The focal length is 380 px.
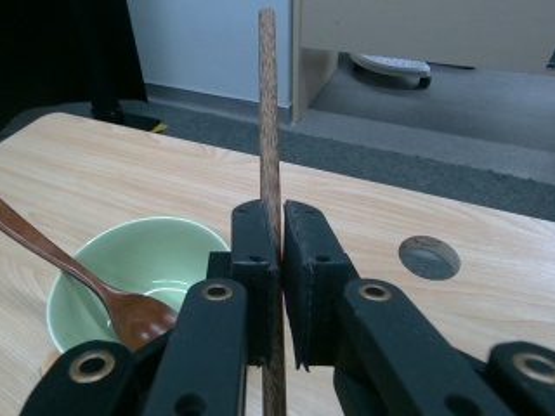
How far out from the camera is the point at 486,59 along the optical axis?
1232 mm

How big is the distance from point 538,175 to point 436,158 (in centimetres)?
32.1

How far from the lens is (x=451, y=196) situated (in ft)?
4.20

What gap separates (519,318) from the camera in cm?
29.8

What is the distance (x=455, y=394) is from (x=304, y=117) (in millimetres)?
1674

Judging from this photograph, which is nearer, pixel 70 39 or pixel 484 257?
pixel 484 257

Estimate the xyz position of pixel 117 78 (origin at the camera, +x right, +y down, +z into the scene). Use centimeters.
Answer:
(-65.1, -52.5, 146.7)

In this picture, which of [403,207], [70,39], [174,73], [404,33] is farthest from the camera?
[174,73]

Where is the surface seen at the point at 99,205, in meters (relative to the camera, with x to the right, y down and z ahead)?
(-0.192, -0.003, 0.389)

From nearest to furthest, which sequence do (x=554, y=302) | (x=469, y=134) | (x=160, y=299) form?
(x=160, y=299) < (x=554, y=302) < (x=469, y=134)

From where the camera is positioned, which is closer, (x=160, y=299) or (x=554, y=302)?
(x=160, y=299)

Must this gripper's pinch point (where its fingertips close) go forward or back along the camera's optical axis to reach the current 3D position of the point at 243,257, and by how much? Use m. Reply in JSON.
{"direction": "back", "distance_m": 0.035}

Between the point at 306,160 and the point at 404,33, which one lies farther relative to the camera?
the point at 306,160

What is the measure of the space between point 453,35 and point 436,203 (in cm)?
106.0

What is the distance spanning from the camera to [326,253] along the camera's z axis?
0.260 feet

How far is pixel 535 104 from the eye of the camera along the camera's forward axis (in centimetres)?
169.8

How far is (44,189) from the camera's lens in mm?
409

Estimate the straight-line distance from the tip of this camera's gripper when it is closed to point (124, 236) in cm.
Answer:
19.7

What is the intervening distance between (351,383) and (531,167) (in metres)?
1.58

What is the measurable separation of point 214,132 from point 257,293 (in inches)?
61.98

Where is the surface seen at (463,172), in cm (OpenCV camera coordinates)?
(64.3, -12.4, 137.0)

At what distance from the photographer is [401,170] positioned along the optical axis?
138.5cm

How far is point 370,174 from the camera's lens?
4.501ft

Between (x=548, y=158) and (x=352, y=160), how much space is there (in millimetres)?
681

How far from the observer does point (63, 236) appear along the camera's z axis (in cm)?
35.6

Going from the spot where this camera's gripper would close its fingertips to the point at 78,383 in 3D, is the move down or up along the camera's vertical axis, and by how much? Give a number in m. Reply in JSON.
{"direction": "down", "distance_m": 0.018}

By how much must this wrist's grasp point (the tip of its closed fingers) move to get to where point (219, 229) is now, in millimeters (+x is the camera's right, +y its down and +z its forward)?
(-55, 15, 251)
